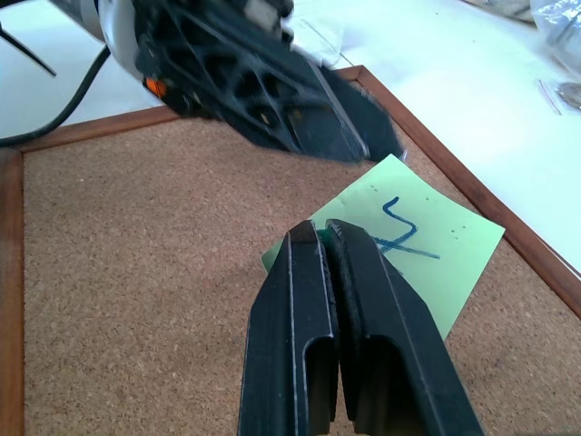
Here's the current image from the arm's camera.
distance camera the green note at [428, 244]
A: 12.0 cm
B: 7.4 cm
A
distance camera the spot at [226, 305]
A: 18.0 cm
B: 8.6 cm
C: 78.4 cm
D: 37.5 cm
A
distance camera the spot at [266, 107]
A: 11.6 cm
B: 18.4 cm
A
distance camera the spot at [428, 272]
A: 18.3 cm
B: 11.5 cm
B
